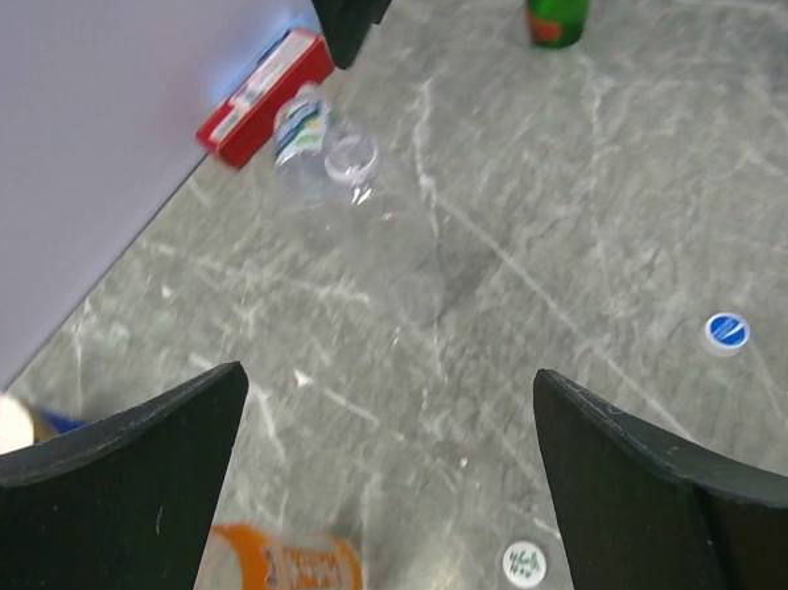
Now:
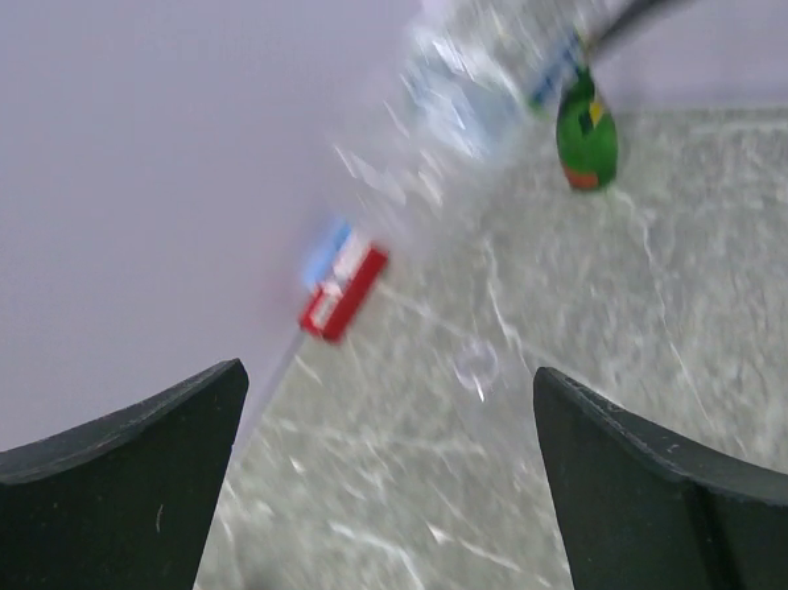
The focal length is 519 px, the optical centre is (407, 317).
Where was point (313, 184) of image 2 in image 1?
out of view
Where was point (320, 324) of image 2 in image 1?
[217, 138]
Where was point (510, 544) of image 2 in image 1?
[374, 396]
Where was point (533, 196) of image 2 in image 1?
[488, 43]
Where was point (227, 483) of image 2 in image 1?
[86, 300]
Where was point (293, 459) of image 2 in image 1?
[163, 285]
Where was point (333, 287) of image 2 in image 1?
[240, 99]
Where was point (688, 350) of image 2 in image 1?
[608, 227]
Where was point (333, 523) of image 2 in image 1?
[192, 354]
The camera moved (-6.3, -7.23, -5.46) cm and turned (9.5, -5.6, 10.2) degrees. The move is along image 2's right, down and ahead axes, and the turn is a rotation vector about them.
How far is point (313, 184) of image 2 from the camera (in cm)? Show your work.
Match in image 1: out of view, so can't triangulate
Depth ≈ 68.8 cm
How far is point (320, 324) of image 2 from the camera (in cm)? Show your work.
Match in image 1: (217, 138)
Lens distortion: small
Corrected for the turn = (217, 138) rotated by (-9.5, 5.6, -10.2) degrees = (259, 263)
Shift in x = 259 - 320 = -61 px
Pixels from centre = 259 - 407 = -148 px
Depth = (focal length × move right - pixels from centre × move ahead) / shift = (519 × (-6.3) - (-148) × (-5.46)) / (-61) = (-3269.7 - 808.08) / (-61) = -4077.78 / (-61) = 66.8 cm
